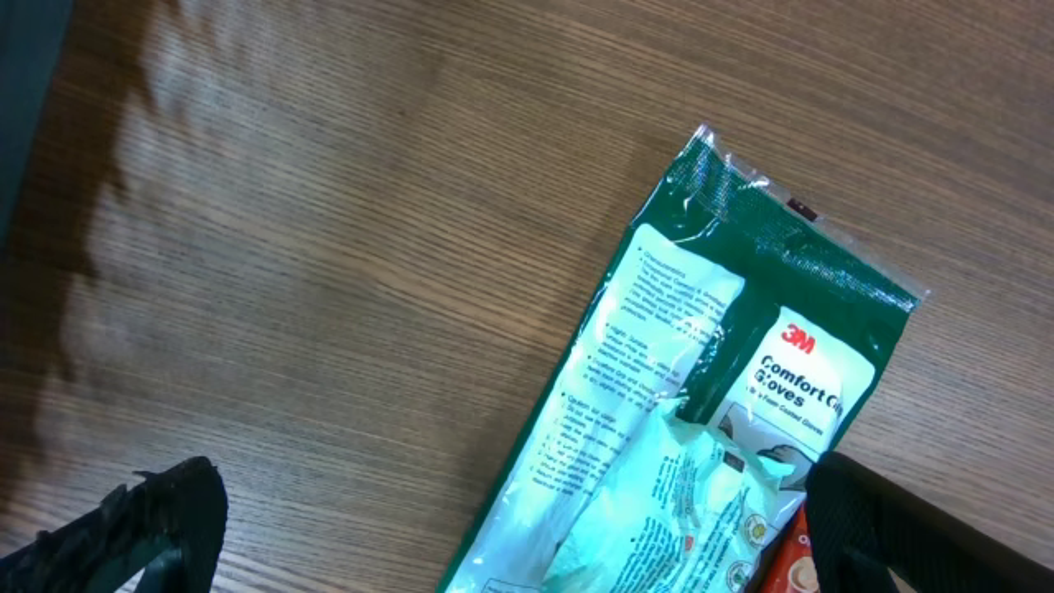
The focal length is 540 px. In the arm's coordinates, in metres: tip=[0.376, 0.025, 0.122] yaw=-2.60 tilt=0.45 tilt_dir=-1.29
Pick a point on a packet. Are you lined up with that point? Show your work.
Packet: at (730, 270)
Going straight down, the gripper lands at: (487, 368)
Offset right in the image ≈ 0.102 m
Offset up in the image ≈ 0.042 m
Image right, in the arm's axes = (cos(yaw), sin(yaw)) = (cos(-2.60), sin(-2.60)) = (-0.857, -0.516)
Image up, in the arm's axes = (-sin(yaw), cos(yaw)) = (0.516, -0.857)
Move = offset right × image right + offset up × image up = 0.102 × (-0.857, -0.516) + 0.042 × (0.516, -0.857) = (-0.066, -0.089) m
Target = tip + move = (0.376, 0.025) + (-0.066, -0.089) = (0.310, -0.064) m
Length of the move = √((-0.066)² + (-0.089)²) = 0.111 m
Lined up (within 0.02 m)? 0.111 ≥ 0.02, so no
